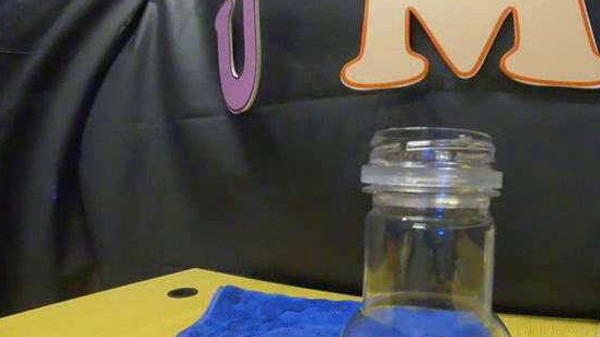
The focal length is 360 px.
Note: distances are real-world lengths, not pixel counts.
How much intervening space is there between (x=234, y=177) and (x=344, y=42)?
0.323 metres

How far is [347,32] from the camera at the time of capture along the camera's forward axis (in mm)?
524

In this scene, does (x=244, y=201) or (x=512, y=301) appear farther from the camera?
(x=244, y=201)

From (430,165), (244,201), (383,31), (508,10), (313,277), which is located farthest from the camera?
(244,201)

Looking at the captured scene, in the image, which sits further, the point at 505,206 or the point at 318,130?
the point at 318,130

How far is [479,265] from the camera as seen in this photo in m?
0.077

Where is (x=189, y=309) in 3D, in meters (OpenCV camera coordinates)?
(-0.190, 0.229, 0.496)

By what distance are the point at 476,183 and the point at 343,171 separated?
1.420 feet

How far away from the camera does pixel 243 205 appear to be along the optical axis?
63.6cm

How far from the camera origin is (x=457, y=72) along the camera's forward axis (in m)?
0.412

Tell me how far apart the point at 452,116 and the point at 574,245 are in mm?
246

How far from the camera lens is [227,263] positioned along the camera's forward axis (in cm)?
67.1

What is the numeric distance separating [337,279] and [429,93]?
1.139 ft

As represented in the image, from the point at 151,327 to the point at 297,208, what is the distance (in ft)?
1.010

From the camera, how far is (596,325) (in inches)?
10.99

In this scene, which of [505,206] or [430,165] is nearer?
[430,165]

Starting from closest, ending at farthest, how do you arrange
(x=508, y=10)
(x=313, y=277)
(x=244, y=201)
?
(x=508, y=10) < (x=313, y=277) < (x=244, y=201)

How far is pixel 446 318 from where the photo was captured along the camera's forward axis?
75 mm

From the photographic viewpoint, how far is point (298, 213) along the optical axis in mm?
562

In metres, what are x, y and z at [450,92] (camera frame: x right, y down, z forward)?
(0.186, -0.121, 0.421)

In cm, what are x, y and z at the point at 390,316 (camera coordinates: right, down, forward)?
(2.2, 4.4, 8.2)

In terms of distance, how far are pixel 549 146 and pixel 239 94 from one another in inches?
20.21

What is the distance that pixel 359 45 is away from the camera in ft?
1.665
